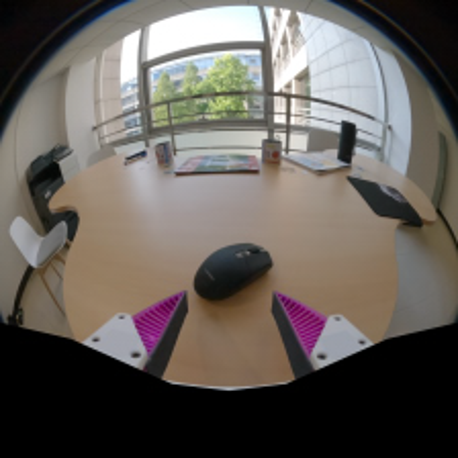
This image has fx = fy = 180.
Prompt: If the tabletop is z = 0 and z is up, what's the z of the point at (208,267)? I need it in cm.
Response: around 3.6 centimeters

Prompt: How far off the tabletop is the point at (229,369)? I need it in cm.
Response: around 0.0 centimeters

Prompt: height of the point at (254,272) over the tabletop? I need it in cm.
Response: around 2.3 centimeters

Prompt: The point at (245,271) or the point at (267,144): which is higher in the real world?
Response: the point at (267,144)

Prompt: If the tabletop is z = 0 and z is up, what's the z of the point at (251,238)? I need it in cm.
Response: around 0.0 centimeters

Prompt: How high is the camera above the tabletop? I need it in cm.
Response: around 20.1 centimeters

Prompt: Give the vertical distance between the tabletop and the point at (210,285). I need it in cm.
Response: around 2.7 centimeters

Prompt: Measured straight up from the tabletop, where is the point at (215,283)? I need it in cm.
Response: around 2.8 centimeters

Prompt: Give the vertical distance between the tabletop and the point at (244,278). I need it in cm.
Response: around 2.6 centimeters

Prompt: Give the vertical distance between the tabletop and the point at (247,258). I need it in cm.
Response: around 3.2 centimeters

